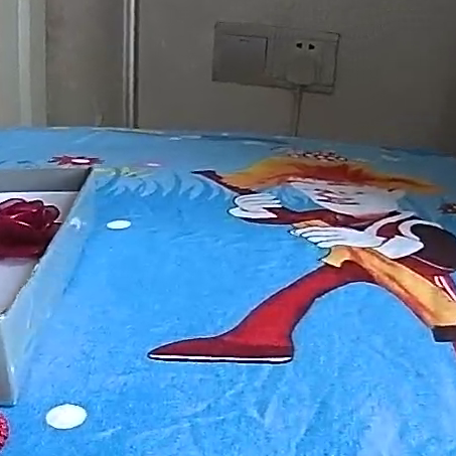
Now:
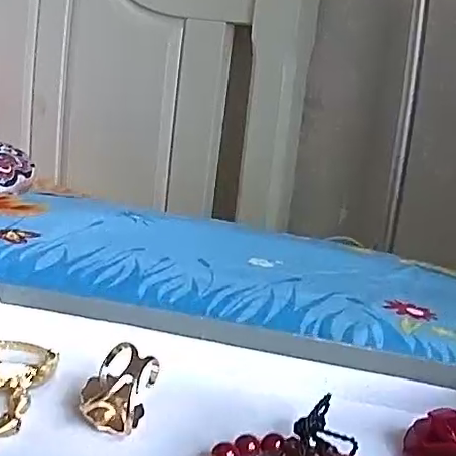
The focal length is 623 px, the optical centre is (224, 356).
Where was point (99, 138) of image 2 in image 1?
out of view
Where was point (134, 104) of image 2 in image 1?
out of view
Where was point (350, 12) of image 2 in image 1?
out of view
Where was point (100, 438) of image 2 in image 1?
out of view
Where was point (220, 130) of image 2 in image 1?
out of view
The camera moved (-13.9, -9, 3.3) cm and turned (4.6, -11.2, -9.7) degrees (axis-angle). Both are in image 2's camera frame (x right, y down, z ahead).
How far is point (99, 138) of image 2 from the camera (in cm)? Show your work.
Same point in image 1: out of view, so can't triangulate
Estimated depth ~ 101.9 cm
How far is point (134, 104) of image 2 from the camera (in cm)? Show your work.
Same point in image 1: out of view, so can't triangulate
Estimated depth ~ 96.3 cm
